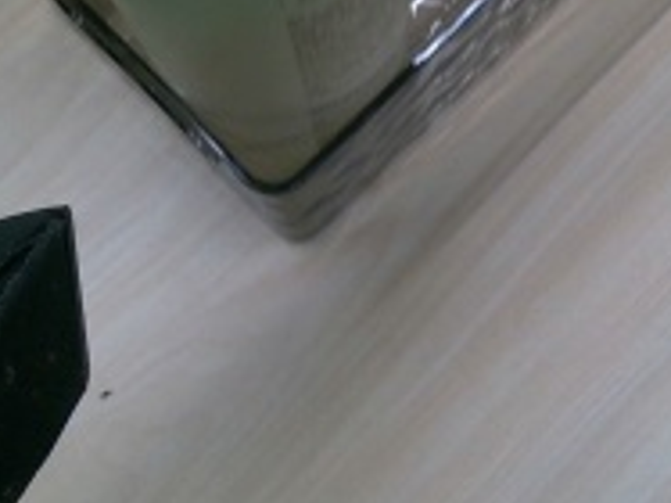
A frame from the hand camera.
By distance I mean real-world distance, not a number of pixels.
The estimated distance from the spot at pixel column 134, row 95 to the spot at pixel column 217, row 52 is 15 cm.
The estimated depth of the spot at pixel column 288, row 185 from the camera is 22 cm.
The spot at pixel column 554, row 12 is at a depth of 30 cm.
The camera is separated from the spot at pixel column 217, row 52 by 17 cm.
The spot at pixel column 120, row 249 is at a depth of 29 cm.
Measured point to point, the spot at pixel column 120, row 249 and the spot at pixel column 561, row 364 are 17 cm apart.
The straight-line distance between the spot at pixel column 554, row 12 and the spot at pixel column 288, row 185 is 15 cm.
